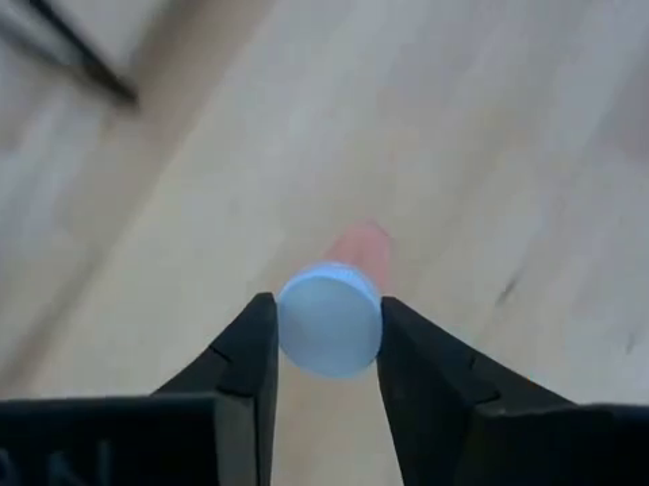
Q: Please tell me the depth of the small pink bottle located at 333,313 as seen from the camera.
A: It's 102 millimetres away.
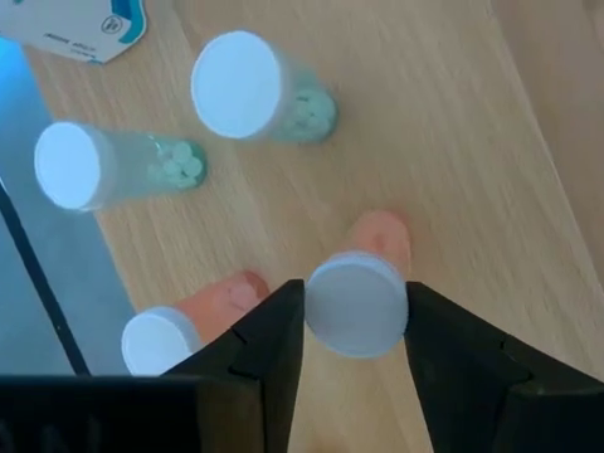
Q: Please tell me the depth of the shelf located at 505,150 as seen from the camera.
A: It's 141 millimetres away.
